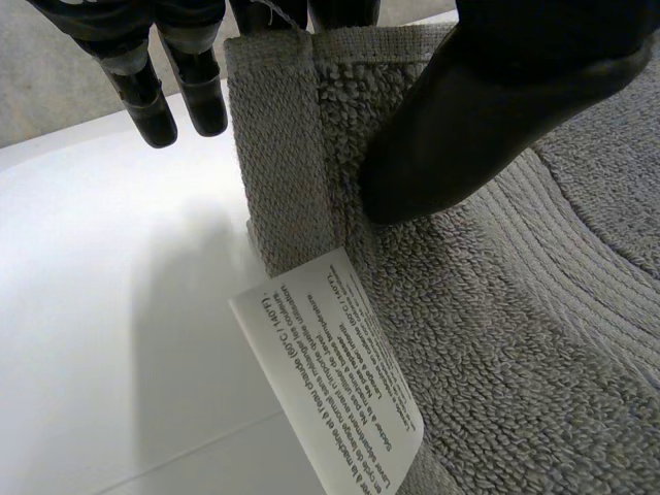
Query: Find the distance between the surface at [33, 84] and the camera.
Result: 49.1 cm
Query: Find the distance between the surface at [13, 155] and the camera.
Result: 47.5 cm
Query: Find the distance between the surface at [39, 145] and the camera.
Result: 48.6 cm
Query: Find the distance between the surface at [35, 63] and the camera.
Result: 48.2 cm
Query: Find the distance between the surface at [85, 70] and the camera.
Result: 50.3 cm
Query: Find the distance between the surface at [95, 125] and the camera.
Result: 50.7 cm
